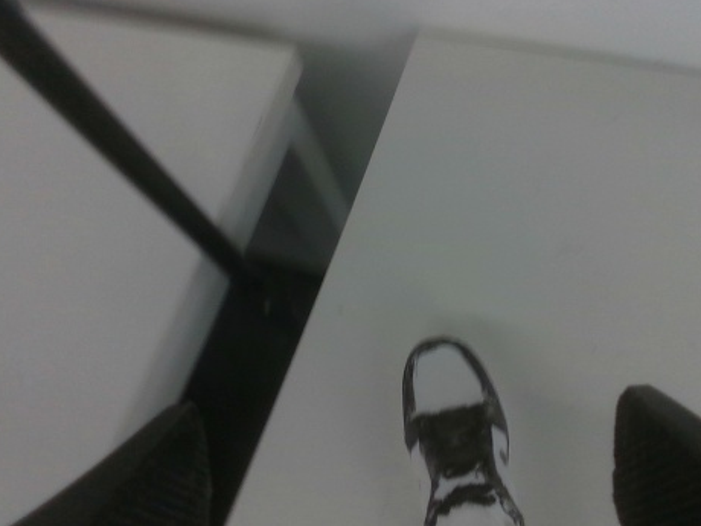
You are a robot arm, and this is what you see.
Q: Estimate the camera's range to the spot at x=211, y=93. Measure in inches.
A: 21.1
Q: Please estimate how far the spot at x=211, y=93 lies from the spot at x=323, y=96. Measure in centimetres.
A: 13.6
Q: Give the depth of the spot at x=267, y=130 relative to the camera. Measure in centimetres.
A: 51.8
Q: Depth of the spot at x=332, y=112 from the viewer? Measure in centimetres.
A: 66.4
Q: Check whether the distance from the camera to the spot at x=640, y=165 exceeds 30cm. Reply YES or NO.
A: YES
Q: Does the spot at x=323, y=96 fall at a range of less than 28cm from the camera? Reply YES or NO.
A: NO
